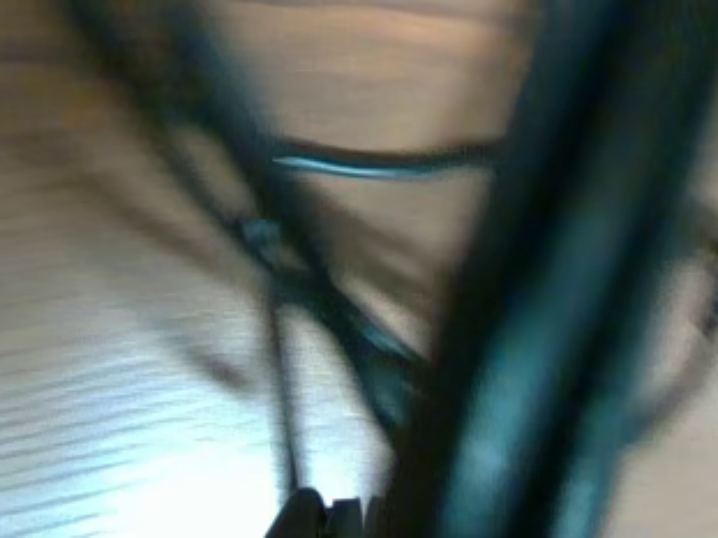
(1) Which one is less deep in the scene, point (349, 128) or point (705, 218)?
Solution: point (349, 128)
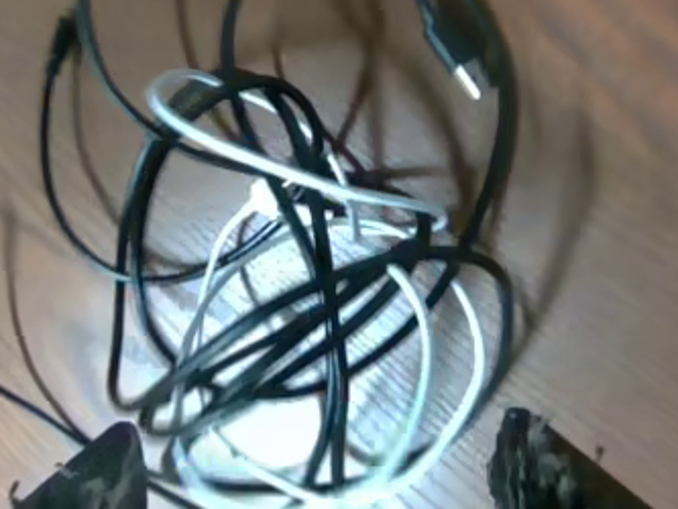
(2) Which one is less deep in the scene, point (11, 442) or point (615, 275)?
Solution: point (615, 275)
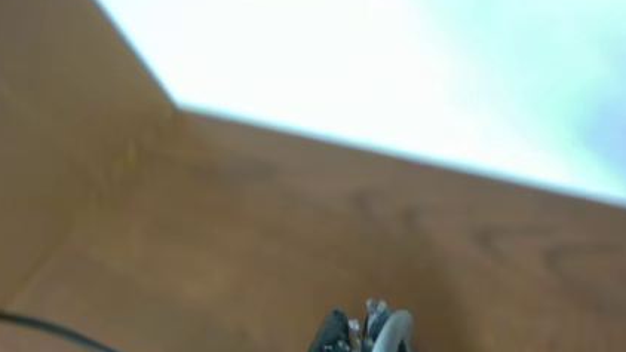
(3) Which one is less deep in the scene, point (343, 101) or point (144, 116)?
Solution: point (343, 101)
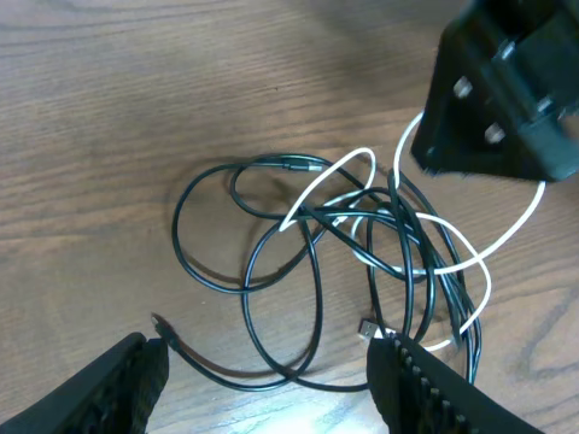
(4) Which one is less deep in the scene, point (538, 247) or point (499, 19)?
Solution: point (499, 19)
